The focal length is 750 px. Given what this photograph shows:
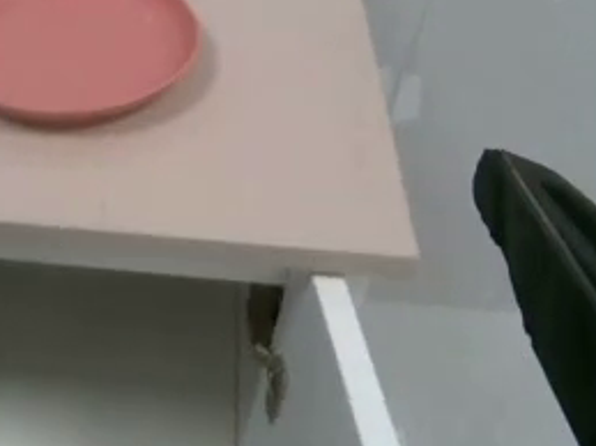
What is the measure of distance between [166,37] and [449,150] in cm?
81.0

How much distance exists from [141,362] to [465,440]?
0.66m

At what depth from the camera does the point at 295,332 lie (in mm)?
468

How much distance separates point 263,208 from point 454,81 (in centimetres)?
77.3

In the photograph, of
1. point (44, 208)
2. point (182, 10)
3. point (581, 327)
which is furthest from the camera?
point (182, 10)

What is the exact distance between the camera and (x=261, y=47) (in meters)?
0.52

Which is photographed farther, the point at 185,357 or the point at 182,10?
the point at 185,357

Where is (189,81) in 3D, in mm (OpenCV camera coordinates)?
(-70, -92, 483)

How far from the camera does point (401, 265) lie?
0.43m

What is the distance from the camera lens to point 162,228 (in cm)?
40.0

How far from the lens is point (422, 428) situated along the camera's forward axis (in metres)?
1.24

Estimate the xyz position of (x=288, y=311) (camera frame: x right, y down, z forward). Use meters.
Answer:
(-0.008, 0.054, 0.471)

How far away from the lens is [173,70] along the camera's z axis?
47.3 cm

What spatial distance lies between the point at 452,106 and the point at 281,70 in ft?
2.31

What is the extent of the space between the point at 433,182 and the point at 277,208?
2.973 feet

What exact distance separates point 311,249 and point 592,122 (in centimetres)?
92.3

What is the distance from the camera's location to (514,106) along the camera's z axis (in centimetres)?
118.4

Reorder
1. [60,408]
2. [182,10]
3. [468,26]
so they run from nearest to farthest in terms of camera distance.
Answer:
[182,10] < [60,408] < [468,26]

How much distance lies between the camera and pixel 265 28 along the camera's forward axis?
1.776ft

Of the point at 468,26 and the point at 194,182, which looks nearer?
the point at 194,182

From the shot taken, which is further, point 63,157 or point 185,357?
point 185,357

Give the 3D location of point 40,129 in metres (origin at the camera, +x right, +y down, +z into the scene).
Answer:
(-0.152, -0.055, 0.426)

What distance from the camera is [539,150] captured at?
4.072 ft
